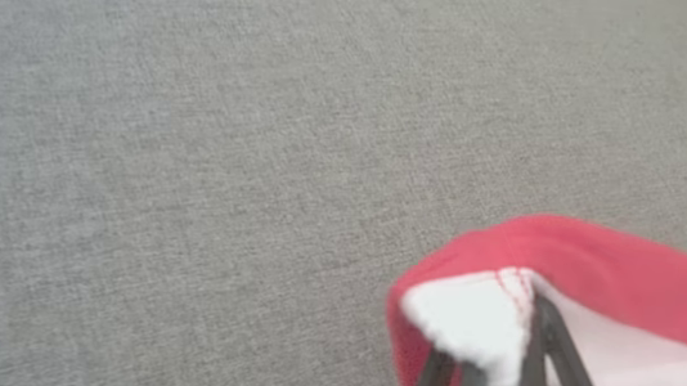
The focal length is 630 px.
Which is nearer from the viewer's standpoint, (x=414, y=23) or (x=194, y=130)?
(x=194, y=130)

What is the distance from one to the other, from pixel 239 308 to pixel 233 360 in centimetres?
1.5

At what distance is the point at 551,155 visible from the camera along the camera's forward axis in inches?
9.96

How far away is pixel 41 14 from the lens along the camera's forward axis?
23.0 centimetres

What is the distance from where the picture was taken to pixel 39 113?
0.208 metres

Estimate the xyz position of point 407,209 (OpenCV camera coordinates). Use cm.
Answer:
(2.2, 0.6, 22.0)

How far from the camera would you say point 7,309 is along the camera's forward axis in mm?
175

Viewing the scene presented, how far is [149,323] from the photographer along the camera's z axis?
0.181m

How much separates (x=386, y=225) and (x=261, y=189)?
0.041m

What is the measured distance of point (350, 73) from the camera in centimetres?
24.8

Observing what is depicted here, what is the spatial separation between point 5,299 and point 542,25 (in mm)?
242

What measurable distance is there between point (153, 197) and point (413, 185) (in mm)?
82

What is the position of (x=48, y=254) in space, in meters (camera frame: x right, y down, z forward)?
(-0.075, 0.017, 0.185)

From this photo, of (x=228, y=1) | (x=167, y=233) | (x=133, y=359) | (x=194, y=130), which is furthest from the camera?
(x=228, y=1)

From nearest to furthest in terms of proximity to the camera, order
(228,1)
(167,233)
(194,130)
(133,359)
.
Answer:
(133,359)
(167,233)
(194,130)
(228,1)

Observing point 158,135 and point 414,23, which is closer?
point 158,135

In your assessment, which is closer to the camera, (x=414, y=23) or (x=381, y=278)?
(x=381, y=278)

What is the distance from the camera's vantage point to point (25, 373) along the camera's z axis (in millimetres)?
168

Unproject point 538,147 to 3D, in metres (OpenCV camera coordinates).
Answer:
(0.080, -0.020, 0.254)

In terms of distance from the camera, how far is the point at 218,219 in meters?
0.202

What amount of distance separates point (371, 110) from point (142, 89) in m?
0.074

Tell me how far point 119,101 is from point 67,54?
23 mm

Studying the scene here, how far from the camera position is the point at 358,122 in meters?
0.235
